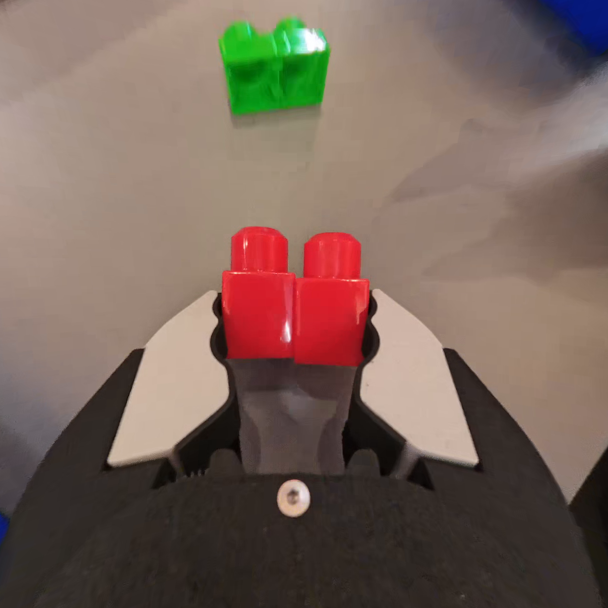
The depth of the green block @ (274,64) is 16.4cm.
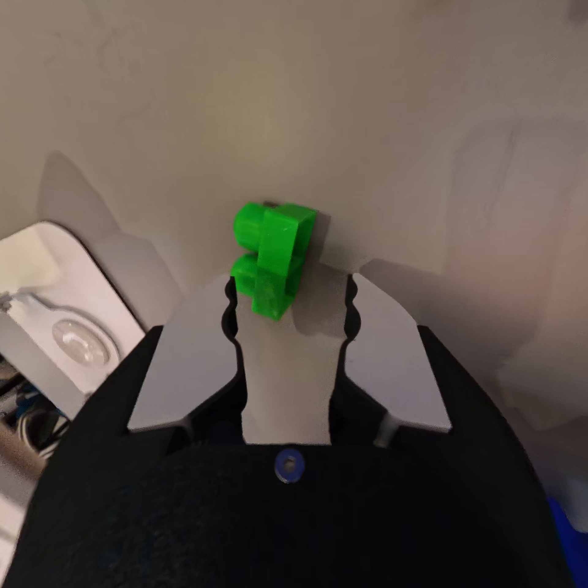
The depth of the green block @ (273,258) is 13.2cm.
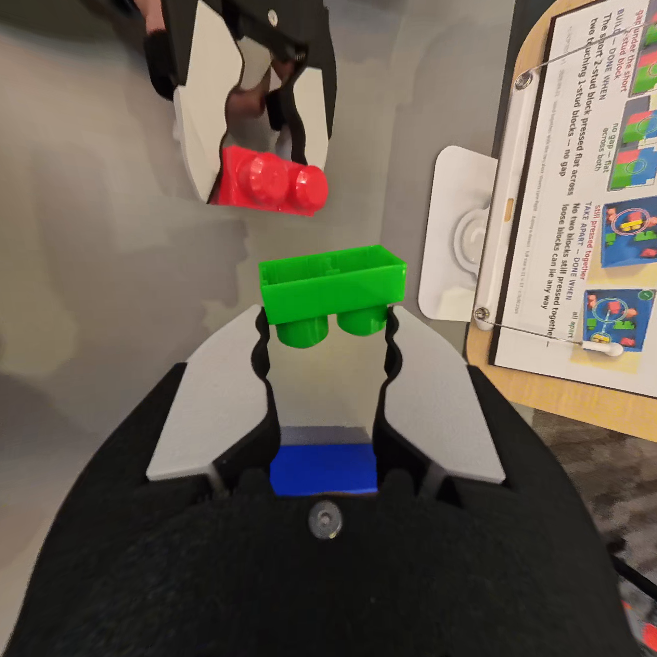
The depth of the surface at (79,443) is 27.4cm.
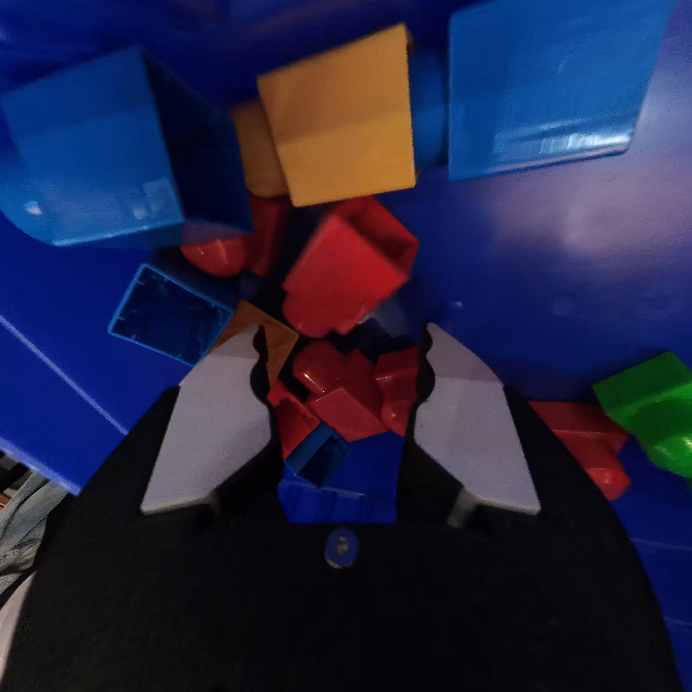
The depth of the surface at (510,112) is 6.4cm.
